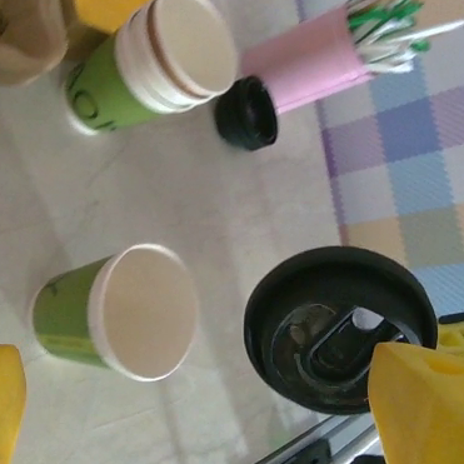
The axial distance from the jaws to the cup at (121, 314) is 228 mm.
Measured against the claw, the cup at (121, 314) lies left.
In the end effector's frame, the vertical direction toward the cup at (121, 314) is down.
